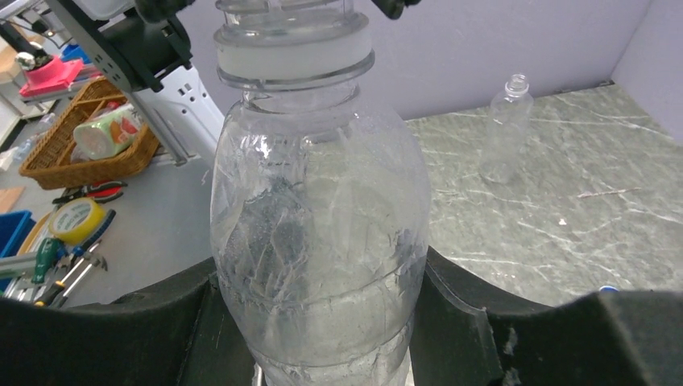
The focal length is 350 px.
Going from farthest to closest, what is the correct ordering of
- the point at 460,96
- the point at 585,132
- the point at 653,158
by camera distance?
1. the point at 460,96
2. the point at 585,132
3. the point at 653,158

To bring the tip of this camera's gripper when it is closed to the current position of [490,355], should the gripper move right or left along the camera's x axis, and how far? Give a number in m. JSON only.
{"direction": "right", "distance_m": 0.028}

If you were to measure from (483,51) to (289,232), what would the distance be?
76.7cm

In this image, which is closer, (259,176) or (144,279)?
(259,176)

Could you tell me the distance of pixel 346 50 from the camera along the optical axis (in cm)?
6.9

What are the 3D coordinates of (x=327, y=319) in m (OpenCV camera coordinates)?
(-0.005, 0.029, 0.078)

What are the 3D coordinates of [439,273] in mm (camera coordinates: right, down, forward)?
(25, 22, 94)

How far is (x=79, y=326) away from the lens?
0.045 meters

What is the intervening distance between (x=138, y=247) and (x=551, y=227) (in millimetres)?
755

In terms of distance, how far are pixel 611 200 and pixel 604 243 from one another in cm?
9.1

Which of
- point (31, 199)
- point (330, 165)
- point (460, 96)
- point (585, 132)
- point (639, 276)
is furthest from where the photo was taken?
point (31, 199)

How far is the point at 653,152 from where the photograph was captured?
0.635 m

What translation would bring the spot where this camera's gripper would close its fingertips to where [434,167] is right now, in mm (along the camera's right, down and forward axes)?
(178, -66, 545)

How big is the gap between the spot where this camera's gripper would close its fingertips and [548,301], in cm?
47.8

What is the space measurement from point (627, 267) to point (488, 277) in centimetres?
20.1

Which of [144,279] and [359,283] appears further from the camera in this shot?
[144,279]

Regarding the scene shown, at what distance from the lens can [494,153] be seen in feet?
1.999

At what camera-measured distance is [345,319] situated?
79 millimetres

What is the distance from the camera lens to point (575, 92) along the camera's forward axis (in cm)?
77.9

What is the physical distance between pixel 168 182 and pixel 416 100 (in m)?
0.592

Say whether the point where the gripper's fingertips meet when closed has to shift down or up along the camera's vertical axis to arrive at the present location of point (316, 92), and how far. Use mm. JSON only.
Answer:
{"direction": "up", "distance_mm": 39}

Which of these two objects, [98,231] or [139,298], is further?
[98,231]

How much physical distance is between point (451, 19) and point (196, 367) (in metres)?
0.729

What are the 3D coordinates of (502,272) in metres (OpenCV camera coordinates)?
(0.240, 0.125, 0.538)

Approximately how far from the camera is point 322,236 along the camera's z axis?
0.072 meters

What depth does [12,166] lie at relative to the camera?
2.191 m

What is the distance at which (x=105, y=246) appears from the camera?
696 mm
